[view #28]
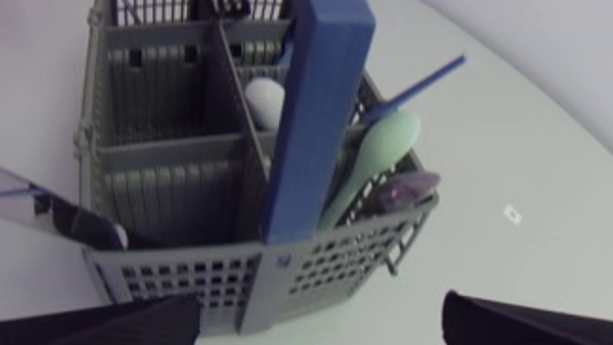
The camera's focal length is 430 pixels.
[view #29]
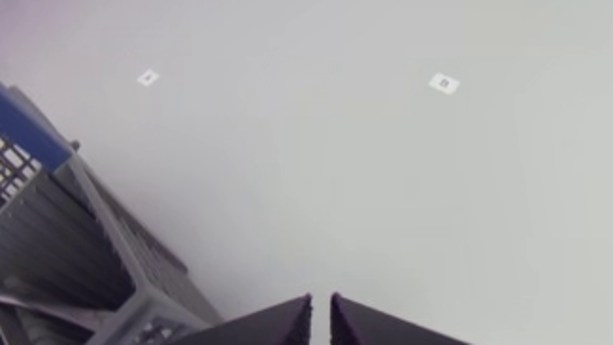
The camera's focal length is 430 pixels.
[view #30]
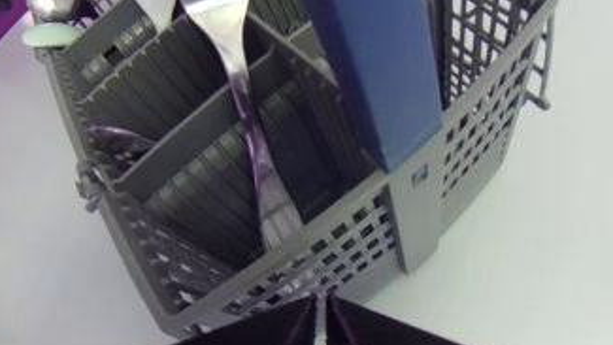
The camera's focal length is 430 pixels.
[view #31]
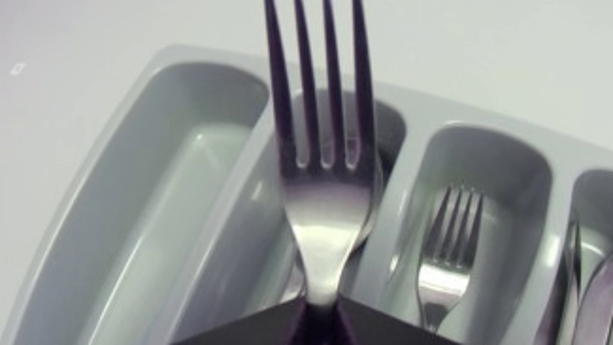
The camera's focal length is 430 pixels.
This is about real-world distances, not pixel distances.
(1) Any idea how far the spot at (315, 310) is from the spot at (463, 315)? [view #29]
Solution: 8cm.
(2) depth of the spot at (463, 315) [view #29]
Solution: 20cm.
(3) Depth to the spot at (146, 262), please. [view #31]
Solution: 23cm.
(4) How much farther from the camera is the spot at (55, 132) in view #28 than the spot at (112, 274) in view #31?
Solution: 8cm.
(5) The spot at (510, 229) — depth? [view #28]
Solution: 35cm.
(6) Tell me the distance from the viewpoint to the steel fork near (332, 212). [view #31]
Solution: 11cm.
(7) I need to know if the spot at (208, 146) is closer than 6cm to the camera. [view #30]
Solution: No.
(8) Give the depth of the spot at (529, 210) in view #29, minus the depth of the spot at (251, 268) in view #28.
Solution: 4cm.
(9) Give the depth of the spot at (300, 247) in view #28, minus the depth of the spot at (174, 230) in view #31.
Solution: -6cm.
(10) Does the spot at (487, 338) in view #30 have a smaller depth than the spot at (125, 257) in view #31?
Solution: Yes.
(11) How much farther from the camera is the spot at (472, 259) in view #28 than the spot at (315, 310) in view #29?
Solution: 11cm.
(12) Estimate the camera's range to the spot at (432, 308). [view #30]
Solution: 19cm.
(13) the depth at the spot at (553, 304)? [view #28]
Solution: 31cm.
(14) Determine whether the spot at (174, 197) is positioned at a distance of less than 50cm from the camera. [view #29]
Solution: Yes.
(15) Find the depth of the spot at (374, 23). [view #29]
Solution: 33cm.
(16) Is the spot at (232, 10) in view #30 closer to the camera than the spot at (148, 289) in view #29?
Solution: No.
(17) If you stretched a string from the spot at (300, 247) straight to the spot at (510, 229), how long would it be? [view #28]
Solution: 25cm.
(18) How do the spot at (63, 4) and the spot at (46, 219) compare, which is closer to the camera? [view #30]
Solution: The spot at (63, 4).
